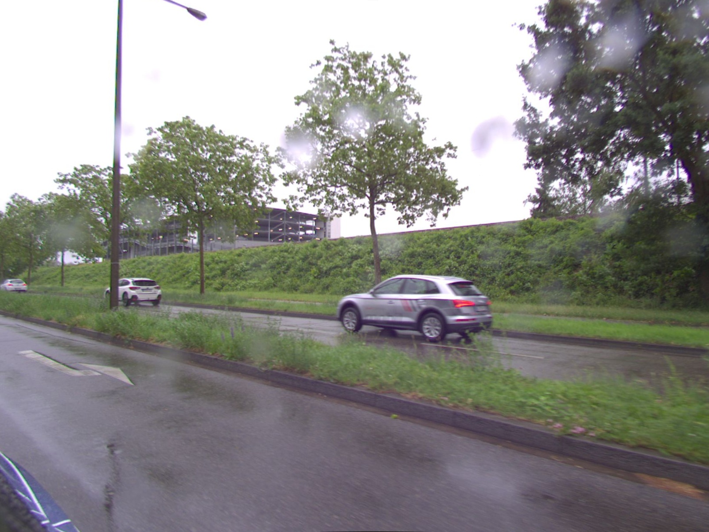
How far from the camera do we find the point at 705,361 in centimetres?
904

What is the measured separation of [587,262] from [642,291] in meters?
3.51

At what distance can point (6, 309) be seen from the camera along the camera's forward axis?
18724mm

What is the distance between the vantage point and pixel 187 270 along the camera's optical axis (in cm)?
5988

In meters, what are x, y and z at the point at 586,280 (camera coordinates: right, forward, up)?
(12.52, 23.28, -0.77)

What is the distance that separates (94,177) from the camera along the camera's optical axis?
39.7m

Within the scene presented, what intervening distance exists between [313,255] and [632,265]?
1160 inches

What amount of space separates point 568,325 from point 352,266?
27499mm

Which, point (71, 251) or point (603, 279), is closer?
point (603, 279)

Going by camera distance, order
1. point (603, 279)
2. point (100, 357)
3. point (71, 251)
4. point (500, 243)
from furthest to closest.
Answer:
point (71, 251) > point (500, 243) > point (603, 279) > point (100, 357)

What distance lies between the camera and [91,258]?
52.7 meters

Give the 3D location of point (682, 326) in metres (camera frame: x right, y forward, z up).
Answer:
(9.39, 12.23, -1.67)

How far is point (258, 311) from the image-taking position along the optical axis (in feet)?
67.2

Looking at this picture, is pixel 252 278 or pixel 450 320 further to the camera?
pixel 252 278

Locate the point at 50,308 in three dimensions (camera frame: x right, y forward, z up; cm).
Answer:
(-1097, 1655, -148)

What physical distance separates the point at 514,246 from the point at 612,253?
6.81 meters

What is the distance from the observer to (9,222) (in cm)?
5753

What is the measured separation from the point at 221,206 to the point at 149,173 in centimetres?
650

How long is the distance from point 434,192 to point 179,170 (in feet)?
51.2

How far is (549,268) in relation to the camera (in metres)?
26.6

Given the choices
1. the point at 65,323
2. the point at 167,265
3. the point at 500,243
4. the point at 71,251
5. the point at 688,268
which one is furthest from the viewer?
the point at 167,265

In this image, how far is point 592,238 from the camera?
27140 millimetres

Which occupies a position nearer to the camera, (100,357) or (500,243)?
(100,357)
